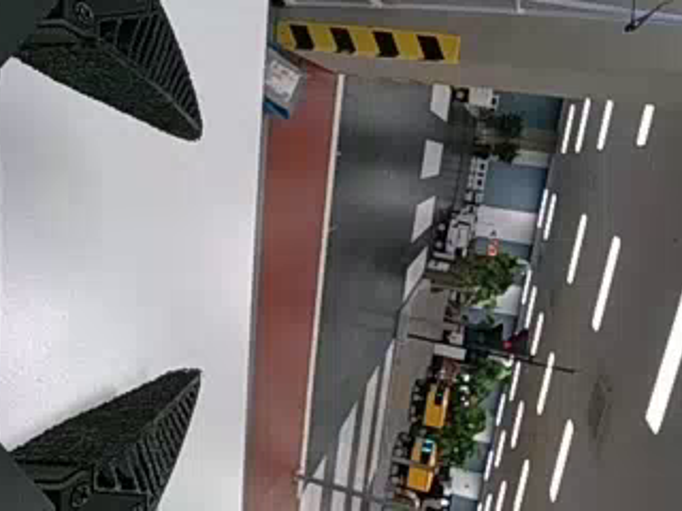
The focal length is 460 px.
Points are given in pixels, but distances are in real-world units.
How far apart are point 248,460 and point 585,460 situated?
172.20 inches

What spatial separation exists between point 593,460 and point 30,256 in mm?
6026

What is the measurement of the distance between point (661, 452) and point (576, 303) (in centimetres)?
410.4

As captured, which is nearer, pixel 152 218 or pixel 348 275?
pixel 152 218

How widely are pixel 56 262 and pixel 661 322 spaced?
4647 mm

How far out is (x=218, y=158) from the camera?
404 millimetres

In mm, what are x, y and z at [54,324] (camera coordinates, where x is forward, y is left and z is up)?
(285, 167, -41)

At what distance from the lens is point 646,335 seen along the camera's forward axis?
13.438ft

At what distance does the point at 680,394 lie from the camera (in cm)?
322.7

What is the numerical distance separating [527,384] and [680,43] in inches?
372.60

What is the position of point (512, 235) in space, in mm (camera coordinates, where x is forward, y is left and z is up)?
(13055, -5011, 592)

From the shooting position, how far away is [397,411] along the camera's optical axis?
7597mm

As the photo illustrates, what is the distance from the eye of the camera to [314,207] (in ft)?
9.87

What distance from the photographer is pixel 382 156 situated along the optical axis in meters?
4.30

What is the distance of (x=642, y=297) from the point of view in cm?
434.9

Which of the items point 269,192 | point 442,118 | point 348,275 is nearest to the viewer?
point 269,192

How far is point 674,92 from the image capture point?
1.81 m

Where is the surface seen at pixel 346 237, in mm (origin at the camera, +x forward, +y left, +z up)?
(3718, -52, 146)

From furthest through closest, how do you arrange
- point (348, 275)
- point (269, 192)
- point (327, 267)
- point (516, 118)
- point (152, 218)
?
point (516, 118) → point (348, 275) → point (327, 267) → point (269, 192) → point (152, 218)

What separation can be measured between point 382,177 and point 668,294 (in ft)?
9.08

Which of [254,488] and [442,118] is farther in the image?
[442,118]

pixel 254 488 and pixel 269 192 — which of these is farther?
pixel 254 488

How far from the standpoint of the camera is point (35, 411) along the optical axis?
0.932 ft
